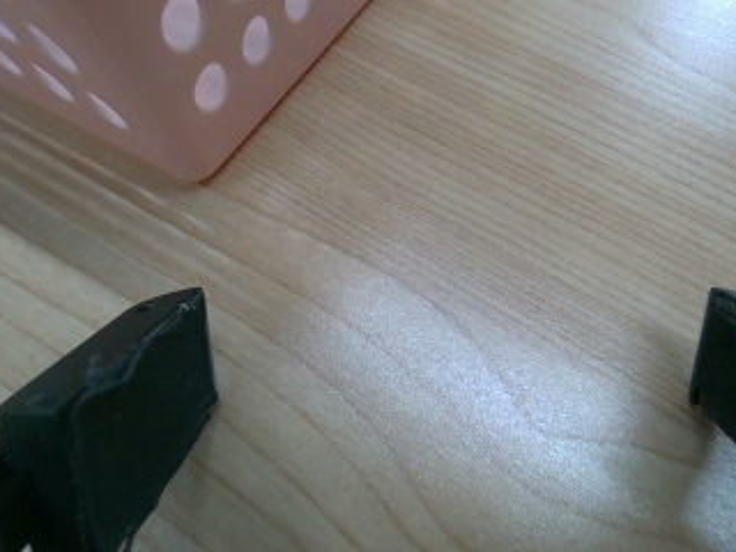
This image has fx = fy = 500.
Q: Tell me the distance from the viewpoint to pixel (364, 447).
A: Roughly 9.4 cm.
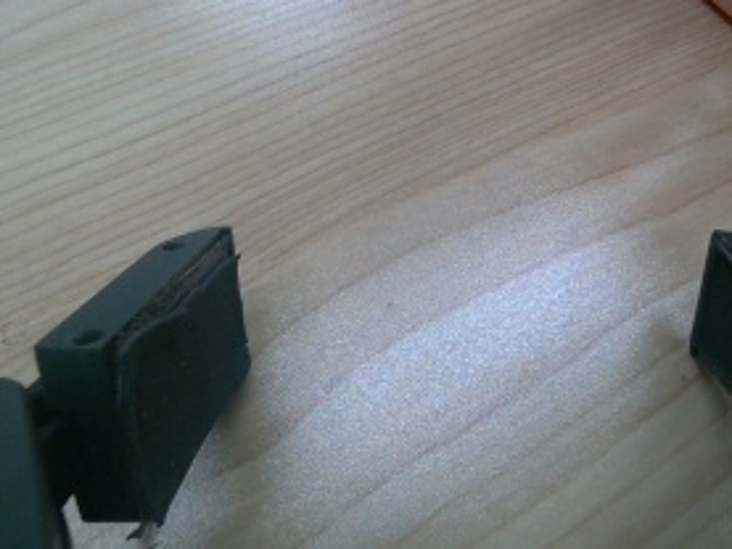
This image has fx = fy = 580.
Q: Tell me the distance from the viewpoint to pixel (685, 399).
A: Roughly 9.7 cm.
